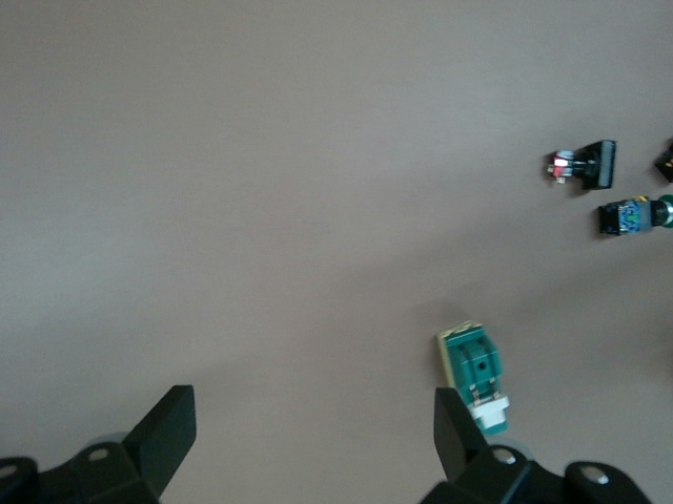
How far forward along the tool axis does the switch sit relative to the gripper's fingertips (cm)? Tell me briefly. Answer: 24.0 cm forward.
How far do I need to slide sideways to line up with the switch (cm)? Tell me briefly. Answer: Best guess: 14.7 cm right.
